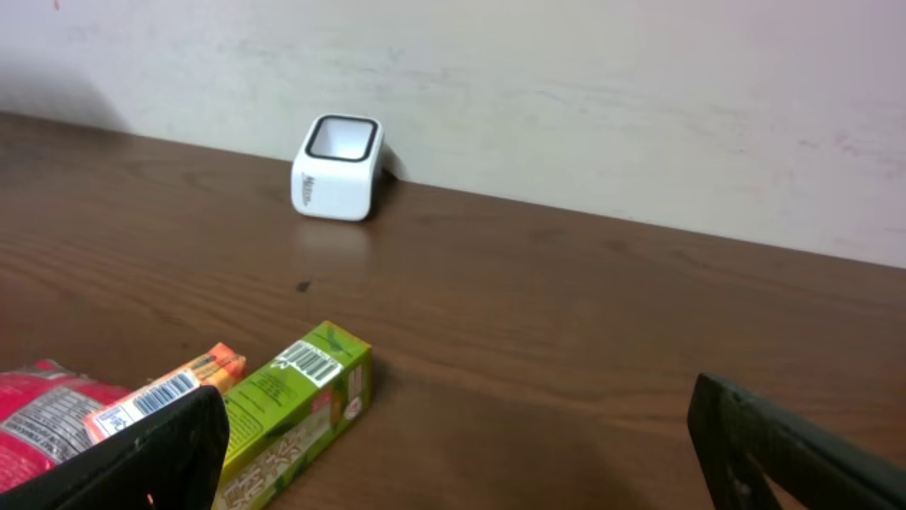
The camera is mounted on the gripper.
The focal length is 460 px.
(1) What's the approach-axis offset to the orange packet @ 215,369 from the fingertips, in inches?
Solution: About 4.8 in, forward only.
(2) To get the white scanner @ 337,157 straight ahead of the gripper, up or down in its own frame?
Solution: For pointing at the white scanner @ 337,157, the required vertical shift in the gripper's own frame is down.
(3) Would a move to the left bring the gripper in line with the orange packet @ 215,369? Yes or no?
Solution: Yes.
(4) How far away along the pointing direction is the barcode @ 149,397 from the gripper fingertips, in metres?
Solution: 0.098 m forward.
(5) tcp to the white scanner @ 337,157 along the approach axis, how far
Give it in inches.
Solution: Still 16.2 in.
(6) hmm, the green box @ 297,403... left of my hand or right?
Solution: Left, I think.
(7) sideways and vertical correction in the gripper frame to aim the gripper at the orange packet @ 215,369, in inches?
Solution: In the tool frame, pointing the fingers straight at the orange packet @ 215,369 calls for a shift of 4.9 in to the left and 3.3 in down.
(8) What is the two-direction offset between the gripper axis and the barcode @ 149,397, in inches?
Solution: Aligning the claw with the barcode @ 149,397 in the gripper's own frame takes 5.7 in to the left and 3.3 in down.
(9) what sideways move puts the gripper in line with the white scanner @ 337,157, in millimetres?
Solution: Roughly 121 mm to the left for the white scanner @ 337,157.
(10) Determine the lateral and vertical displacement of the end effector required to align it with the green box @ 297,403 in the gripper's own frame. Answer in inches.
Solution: In the end effector's frame, pointing the fingers straight at the green box @ 297,403 calls for a shift of 2.9 in to the left and 3.4 in down.
